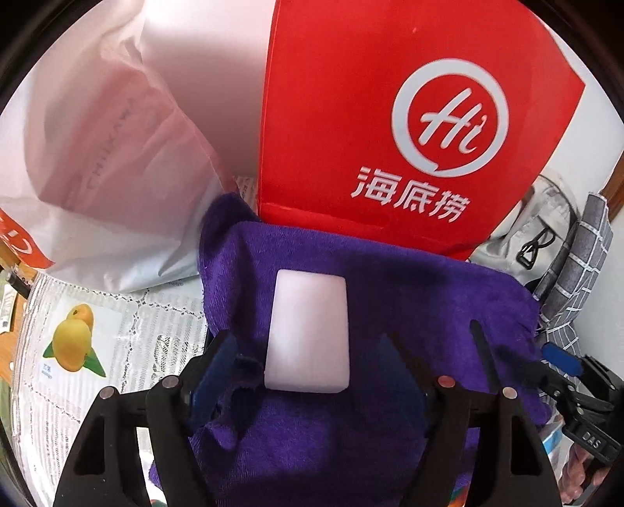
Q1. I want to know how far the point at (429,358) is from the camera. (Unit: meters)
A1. 0.185 m

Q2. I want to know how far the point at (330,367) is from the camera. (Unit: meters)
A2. 0.135 m

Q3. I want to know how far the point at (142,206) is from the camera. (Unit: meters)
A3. 0.106 m

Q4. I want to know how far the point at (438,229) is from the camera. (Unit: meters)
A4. 0.182 m

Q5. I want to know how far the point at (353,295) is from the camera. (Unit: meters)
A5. 0.200 m

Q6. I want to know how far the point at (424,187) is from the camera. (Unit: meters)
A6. 0.148 m

